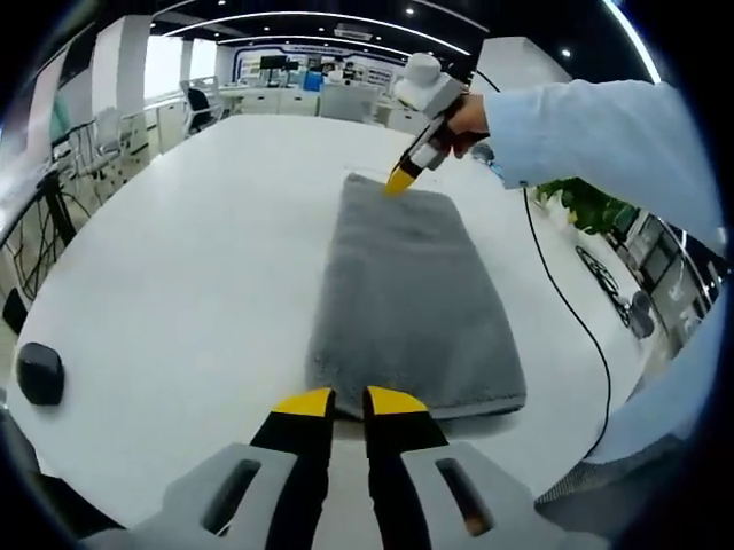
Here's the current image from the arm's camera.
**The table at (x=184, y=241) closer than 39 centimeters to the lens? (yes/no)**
yes

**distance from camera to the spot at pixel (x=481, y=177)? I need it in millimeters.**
The distance from the camera to the spot at pixel (x=481, y=177) is 698 millimeters.

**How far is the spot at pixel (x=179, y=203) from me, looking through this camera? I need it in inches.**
The spot at pixel (x=179, y=203) has a depth from the camera of 10.7 inches.

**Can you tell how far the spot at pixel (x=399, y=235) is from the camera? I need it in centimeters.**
The spot at pixel (x=399, y=235) appears at a camera distance of 28.2 centimeters.

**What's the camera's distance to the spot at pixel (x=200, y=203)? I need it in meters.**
The range from the camera to the spot at pixel (x=200, y=203) is 0.278 meters.

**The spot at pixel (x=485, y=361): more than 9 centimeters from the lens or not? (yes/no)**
yes

